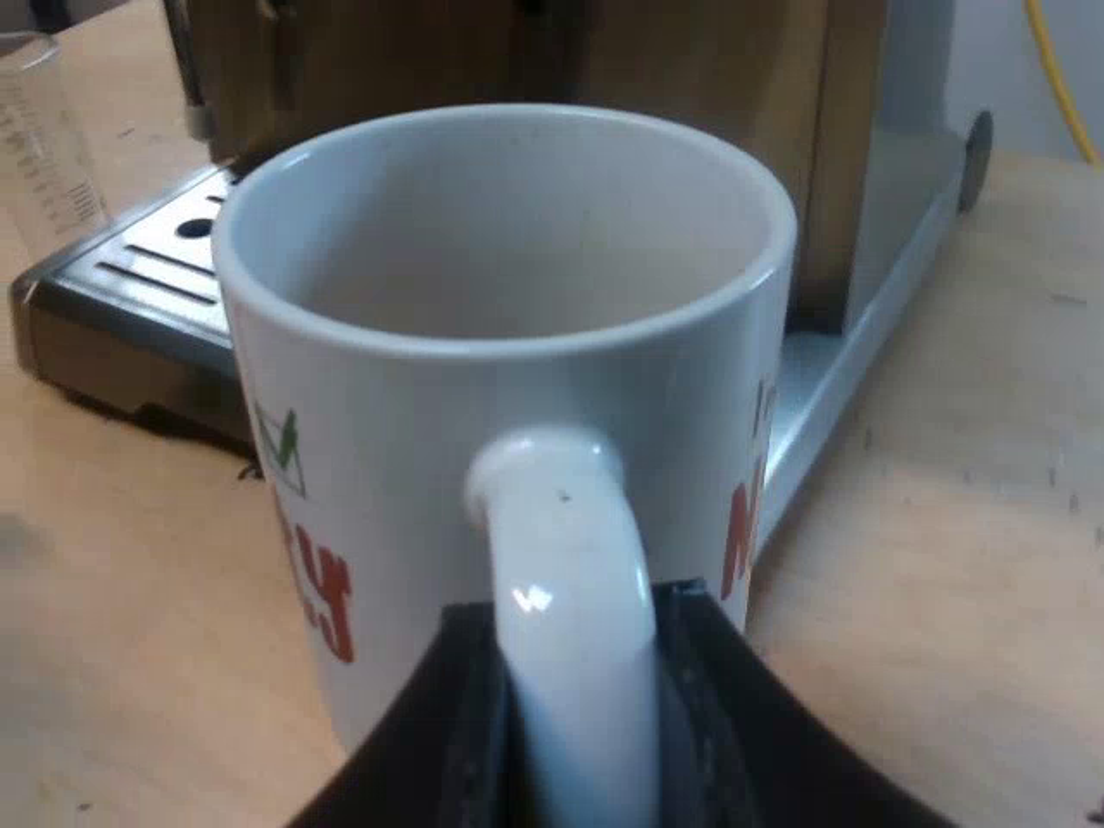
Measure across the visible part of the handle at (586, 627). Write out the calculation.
Physical size ≈ 1.5 cm
Endpoints: (501, 647), (652, 613)
Size in pixels = √((652 − 501)² + (647 − 613)²) = 155 px
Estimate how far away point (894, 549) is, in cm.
38.4
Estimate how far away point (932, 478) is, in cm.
41.1
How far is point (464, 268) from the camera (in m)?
0.188
